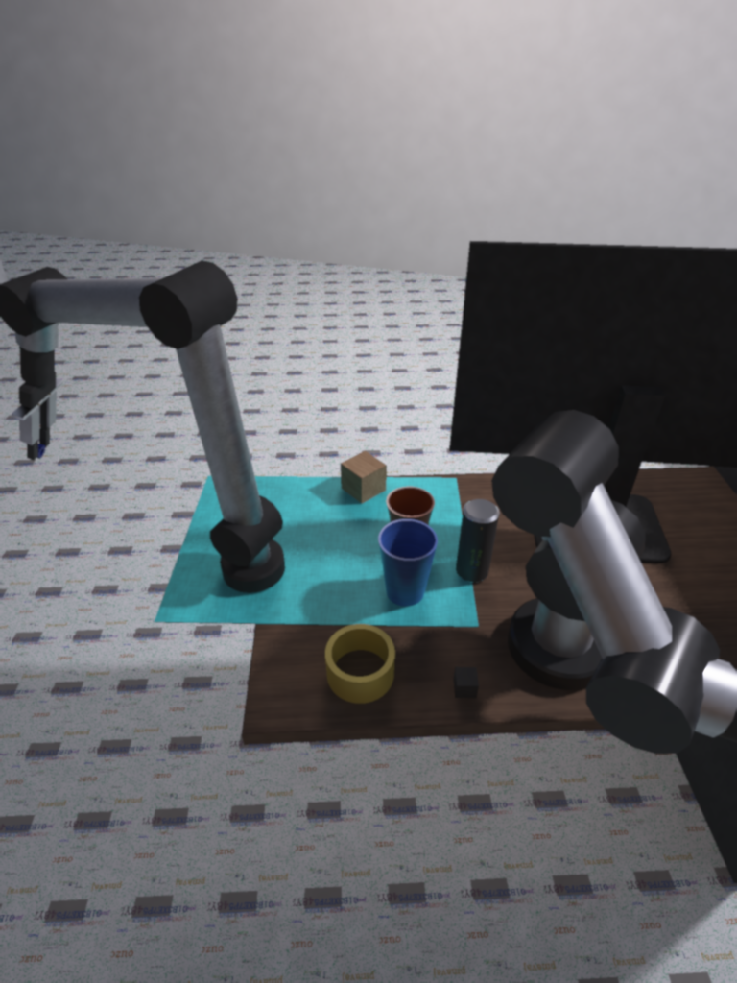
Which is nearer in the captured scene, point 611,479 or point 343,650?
point 343,650

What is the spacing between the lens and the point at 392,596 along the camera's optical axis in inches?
35.88

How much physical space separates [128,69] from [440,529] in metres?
3.85

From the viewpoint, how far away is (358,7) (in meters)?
3.03

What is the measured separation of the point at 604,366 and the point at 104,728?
1.33 meters

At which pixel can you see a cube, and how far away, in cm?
[363,476], 106.8 cm

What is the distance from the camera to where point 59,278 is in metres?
0.89

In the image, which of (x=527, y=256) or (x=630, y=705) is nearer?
(x=630, y=705)

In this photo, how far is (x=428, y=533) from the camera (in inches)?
35.09

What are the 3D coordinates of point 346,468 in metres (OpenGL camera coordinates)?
(-0.039, 0.041, -1.090)

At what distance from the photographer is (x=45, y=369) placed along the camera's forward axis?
37.50 inches

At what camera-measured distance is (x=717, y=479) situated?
1.16 m

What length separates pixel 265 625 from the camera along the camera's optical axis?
893mm

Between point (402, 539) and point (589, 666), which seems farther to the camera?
point (402, 539)

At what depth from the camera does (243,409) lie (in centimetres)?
251.4

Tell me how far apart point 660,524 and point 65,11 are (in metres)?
4.29

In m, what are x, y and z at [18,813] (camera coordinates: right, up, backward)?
(-0.736, -0.677, -1.269)

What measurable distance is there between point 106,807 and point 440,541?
92.9 centimetres
